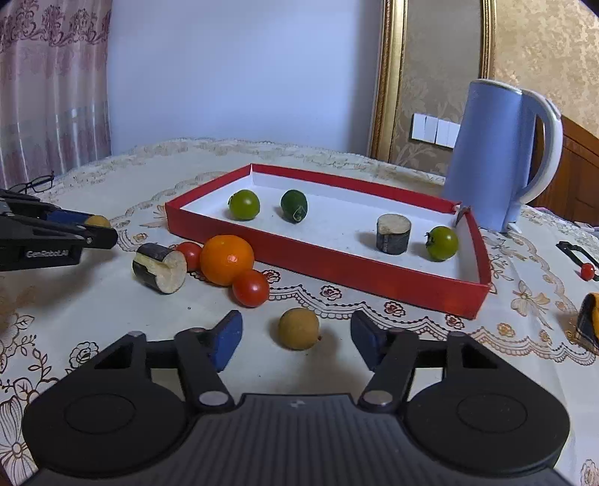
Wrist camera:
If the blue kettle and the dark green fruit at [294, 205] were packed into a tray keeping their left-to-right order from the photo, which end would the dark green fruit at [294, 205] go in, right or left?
left
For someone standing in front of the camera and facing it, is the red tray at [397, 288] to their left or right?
left
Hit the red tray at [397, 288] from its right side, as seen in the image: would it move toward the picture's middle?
yes
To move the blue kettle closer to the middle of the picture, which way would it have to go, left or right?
left
